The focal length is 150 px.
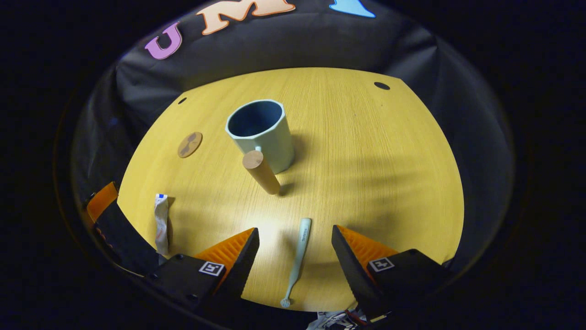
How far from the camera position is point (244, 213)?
195 mm

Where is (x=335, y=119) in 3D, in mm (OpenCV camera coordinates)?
(81, -108, 259)

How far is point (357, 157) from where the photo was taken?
0.699 feet

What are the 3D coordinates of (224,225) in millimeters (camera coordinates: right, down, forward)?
(-103, 96, 189)

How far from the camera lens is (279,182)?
212 millimetres

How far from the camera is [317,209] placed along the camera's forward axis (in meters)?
0.184

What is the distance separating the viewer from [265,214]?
0.191 meters

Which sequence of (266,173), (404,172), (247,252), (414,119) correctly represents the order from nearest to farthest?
1. (247,252)
2. (266,173)
3. (404,172)
4. (414,119)

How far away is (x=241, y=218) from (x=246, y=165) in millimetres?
116

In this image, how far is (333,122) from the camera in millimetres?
256

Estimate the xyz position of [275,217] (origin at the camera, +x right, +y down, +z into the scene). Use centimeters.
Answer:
(-2.4, 7.2, 18.7)

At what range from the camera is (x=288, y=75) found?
393mm

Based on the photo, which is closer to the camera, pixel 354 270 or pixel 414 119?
pixel 354 270

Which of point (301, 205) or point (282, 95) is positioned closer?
point (301, 205)

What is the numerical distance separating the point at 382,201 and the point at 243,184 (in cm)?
20.7

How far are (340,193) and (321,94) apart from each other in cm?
26.7

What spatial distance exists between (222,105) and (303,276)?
472 mm

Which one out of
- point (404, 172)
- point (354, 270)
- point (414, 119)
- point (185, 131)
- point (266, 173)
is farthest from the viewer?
point (185, 131)

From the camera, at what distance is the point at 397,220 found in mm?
155

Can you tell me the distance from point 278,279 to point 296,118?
30.7 cm

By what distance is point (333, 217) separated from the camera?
17.6 centimetres

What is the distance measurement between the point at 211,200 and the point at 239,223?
6.9cm
